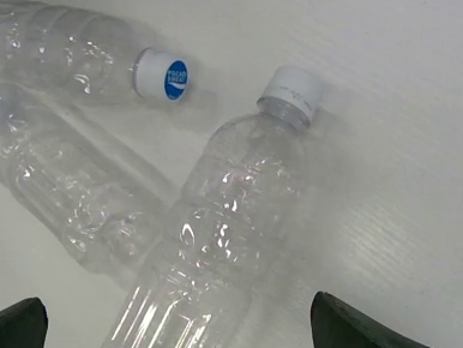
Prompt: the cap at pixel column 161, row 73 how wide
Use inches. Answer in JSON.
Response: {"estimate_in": 1.3}

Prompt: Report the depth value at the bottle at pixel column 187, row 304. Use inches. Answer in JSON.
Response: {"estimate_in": 10.1}

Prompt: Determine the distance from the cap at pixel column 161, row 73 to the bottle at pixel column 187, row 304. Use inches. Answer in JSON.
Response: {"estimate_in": 5.6}

